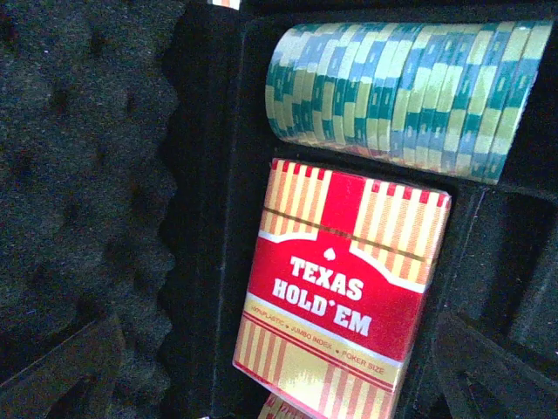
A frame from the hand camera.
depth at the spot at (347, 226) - 11.6 cm.
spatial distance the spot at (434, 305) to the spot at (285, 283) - 5.2 cm.
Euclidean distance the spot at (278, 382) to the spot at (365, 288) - 5.4 cm.
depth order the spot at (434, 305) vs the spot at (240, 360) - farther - The spot at (240, 360).
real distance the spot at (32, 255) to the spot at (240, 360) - 8.8 cm.
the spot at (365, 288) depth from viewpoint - 11.4 cm.
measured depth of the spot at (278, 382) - 13.3 cm.
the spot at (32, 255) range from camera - 9.9 cm.
